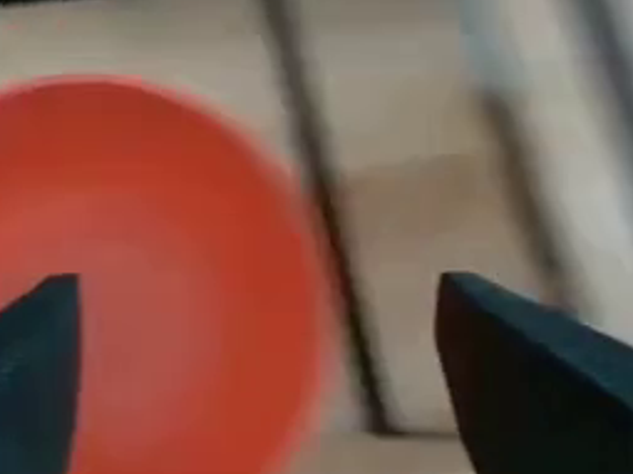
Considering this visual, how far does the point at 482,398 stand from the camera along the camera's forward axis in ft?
0.323

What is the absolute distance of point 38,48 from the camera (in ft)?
1.067

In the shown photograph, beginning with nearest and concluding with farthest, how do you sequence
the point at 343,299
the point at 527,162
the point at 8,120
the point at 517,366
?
the point at 517,366 → the point at 527,162 → the point at 8,120 → the point at 343,299

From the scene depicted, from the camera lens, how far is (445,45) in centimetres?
38.8

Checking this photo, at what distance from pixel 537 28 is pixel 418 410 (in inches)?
6.92

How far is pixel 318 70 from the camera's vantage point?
36.4 cm

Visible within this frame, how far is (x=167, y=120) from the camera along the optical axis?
296 mm

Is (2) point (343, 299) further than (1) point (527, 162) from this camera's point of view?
Yes

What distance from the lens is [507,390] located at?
0.093m

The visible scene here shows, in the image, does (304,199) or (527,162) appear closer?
(527,162)

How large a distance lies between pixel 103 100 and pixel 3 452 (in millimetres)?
233

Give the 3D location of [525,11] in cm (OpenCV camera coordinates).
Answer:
(5.4, -6.0, 21.8)

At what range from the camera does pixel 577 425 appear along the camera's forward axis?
0.081 meters

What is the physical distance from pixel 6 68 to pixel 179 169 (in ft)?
0.297

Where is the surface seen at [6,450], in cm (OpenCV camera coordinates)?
(-2.8, 1.9, 7.1)

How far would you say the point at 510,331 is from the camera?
0.092 m

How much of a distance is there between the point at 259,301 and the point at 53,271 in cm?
7.9
